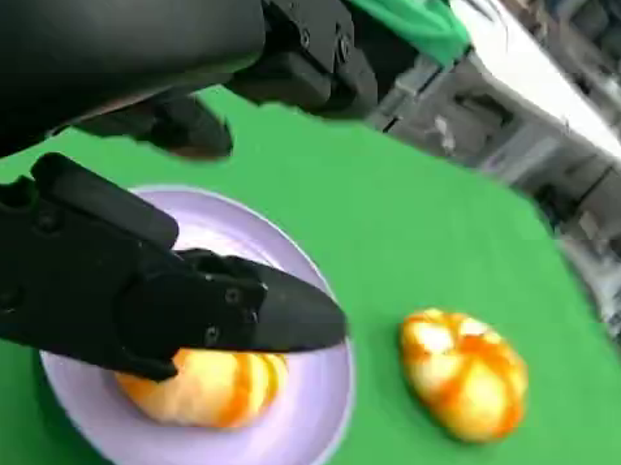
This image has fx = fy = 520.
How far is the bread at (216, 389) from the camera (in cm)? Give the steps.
Physical span ≈ 8.4 cm
Edges: (118, 383), (278, 393)
Span in the image = √((278 - 118)² + (393 - 383)²) = 160 px
Depth = focal length · physical span / span in the image = 520 · 8.4 / 160 = 27.3 cm
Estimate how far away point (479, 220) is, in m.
0.63
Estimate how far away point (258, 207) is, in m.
0.43
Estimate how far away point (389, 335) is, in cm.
40.4
